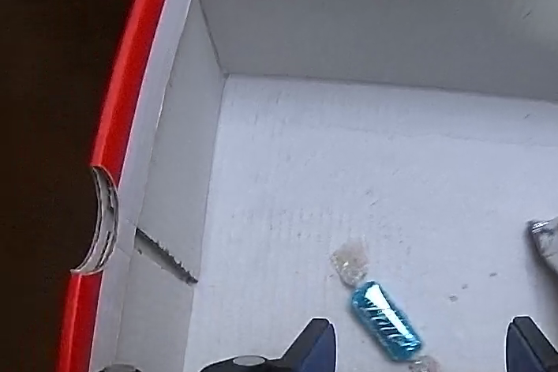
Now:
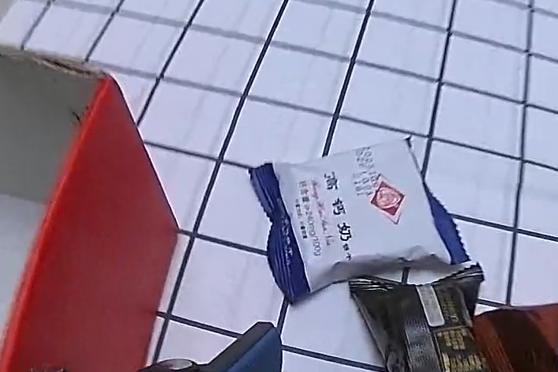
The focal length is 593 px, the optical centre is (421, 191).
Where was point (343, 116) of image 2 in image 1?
out of view
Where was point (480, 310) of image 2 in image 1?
out of view
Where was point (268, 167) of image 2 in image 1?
out of view
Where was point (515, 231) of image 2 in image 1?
out of view
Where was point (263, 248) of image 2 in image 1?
out of view
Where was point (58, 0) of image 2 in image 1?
out of view
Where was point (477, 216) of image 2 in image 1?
out of view
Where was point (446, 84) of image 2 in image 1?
out of view
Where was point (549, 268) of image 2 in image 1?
out of view
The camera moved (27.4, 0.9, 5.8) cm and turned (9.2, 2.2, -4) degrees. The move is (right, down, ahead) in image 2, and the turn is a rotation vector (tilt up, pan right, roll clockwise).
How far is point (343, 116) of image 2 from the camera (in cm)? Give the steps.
Match in image 1: out of view, so can't triangulate
Depth: about 28.5 cm
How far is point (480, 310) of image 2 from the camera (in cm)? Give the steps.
Match in image 1: out of view, so can't triangulate
Depth: about 25.3 cm
